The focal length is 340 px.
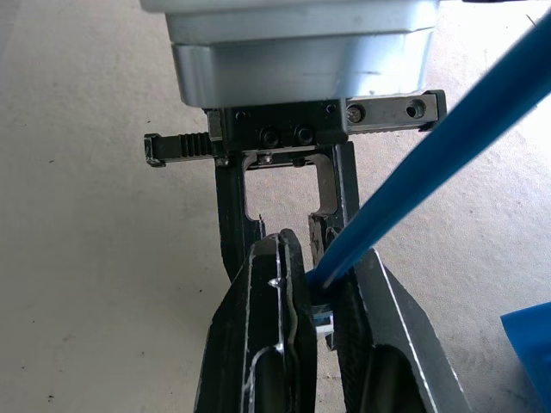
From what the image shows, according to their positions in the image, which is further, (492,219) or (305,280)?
(492,219)

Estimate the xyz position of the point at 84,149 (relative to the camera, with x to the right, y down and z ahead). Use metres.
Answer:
(-0.089, -0.028, 0.162)

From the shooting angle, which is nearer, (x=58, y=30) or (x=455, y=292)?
(x=455, y=292)

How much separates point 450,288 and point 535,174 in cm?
7.5

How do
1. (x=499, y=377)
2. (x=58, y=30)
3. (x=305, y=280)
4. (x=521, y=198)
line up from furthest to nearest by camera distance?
(x=58, y=30) → (x=521, y=198) → (x=499, y=377) → (x=305, y=280)

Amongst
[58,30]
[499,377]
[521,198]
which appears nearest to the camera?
[499,377]

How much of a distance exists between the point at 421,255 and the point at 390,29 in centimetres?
10.3

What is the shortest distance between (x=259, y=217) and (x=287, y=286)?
3.25 inches

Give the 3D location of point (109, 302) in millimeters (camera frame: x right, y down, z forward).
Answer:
(-62, 37, 130)

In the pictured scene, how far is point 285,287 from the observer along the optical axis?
0.067 metres

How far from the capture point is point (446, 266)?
0.141 m

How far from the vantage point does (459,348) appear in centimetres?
12.7

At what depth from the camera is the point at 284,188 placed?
0.155 meters

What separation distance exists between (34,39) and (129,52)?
0.184 ft

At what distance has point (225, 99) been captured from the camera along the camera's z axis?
78 mm

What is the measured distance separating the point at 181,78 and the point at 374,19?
4.4cm

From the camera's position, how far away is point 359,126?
0.115 m

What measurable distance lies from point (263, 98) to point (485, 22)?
201 millimetres

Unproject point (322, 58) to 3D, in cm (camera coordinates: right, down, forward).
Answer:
(1.1, -3.1, 6.9)

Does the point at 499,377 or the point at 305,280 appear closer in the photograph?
the point at 305,280

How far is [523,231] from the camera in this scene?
0.481 feet

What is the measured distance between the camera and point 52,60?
0.186m

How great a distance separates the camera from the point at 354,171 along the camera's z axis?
0.359 feet
